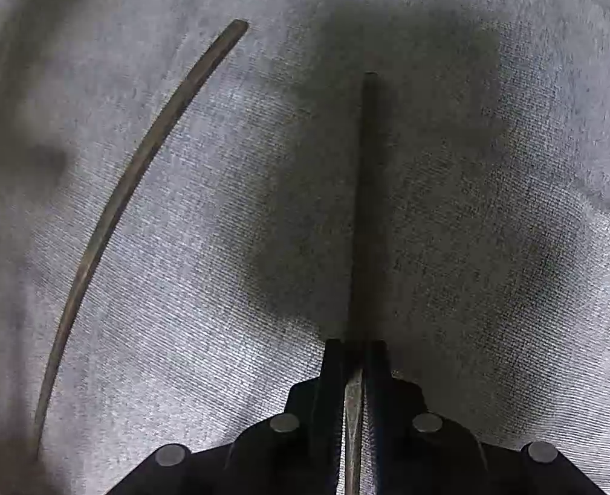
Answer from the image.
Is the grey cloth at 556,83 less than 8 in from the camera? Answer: yep
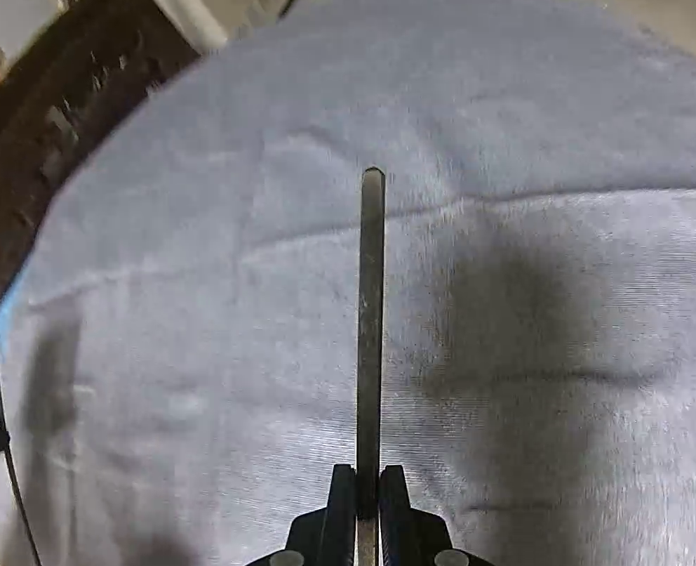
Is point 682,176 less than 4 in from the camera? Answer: nope
